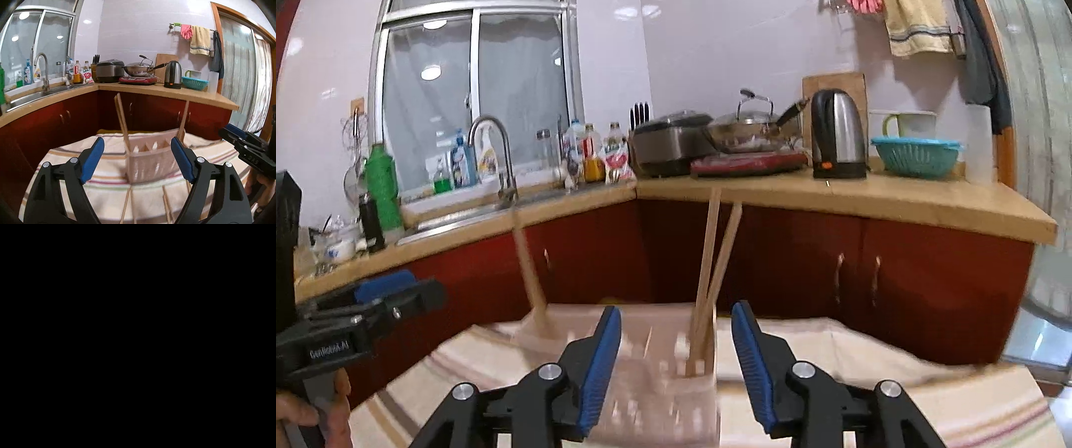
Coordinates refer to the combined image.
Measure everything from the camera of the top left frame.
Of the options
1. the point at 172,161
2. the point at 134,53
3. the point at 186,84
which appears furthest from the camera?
the point at 134,53

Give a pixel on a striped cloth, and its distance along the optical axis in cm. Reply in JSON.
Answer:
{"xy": [107, 174], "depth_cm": 29.5}

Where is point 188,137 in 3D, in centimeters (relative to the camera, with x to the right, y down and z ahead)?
(28.1, 14.7, 53.5)

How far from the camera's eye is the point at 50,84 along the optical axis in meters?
0.85

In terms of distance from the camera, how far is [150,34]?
3.493 ft

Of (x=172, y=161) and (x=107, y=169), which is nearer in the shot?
(x=172, y=161)

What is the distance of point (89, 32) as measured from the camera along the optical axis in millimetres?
1127

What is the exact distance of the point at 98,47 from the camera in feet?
4.53

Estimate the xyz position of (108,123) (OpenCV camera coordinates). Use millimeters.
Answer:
(-275, 113, 967)

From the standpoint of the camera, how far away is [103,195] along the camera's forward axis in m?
0.22

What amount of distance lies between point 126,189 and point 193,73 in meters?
1.03

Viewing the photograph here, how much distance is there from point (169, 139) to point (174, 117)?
1.431 ft

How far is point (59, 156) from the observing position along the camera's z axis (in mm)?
320

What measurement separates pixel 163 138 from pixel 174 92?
47.6 cm

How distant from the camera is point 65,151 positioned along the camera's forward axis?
36.0 cm

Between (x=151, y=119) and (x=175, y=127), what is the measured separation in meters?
0.19

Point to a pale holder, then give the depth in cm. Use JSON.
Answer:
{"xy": [152, 162], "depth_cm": 23.3}

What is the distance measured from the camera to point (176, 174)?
30.0 centimetres

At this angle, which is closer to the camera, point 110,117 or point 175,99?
point 175,99
